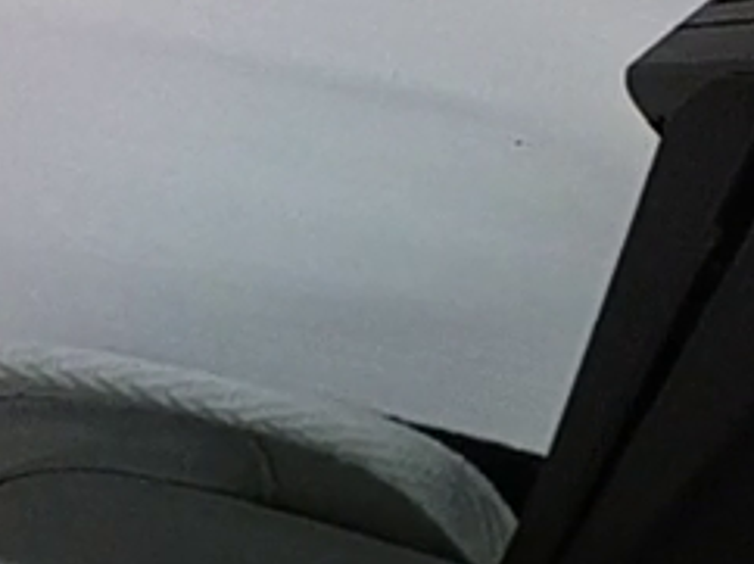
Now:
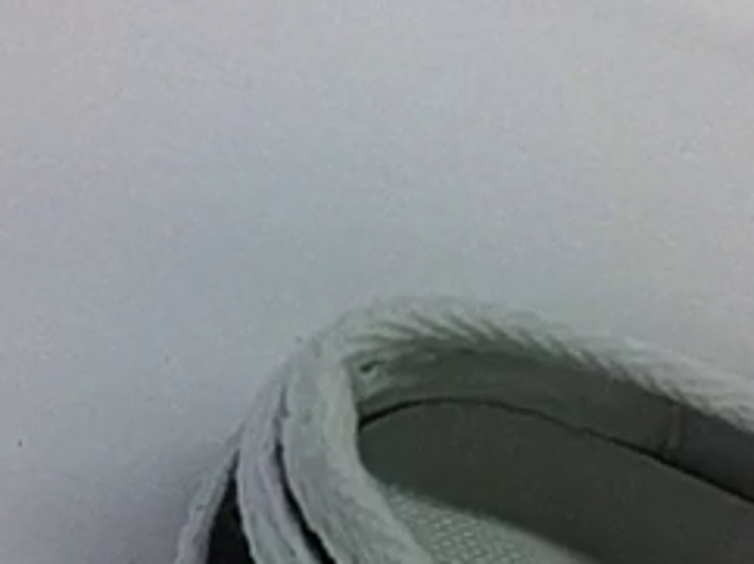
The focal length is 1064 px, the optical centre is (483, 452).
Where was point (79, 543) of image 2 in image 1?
out of view
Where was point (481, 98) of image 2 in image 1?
[95, 185]
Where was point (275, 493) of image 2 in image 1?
out of view
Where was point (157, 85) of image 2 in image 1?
out of view
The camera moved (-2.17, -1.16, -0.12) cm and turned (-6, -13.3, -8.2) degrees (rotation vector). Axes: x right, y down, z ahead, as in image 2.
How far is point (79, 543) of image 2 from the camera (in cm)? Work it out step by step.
In image 1: out of view, so can't triangulate
Depth ≈ 17.4 cm
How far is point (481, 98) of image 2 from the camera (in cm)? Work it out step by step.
In image 1: (95, 185)
Lens distortion: too large to triangulate
Depth ≈ 21.8 cm
